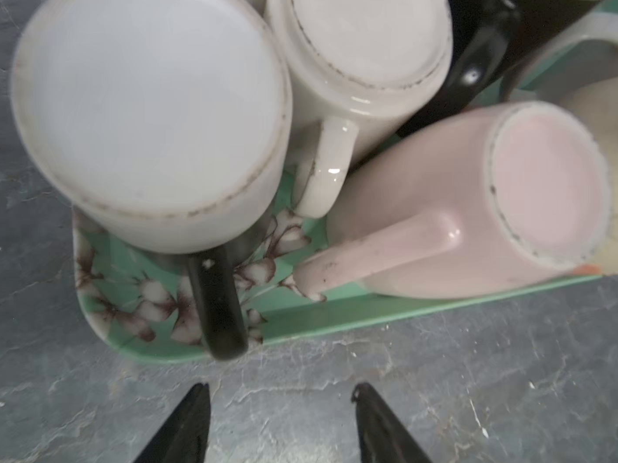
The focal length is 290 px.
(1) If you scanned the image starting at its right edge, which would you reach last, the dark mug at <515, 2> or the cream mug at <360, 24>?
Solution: The cream mug.
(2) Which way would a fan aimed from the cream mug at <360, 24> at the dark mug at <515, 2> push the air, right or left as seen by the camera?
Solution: Right.
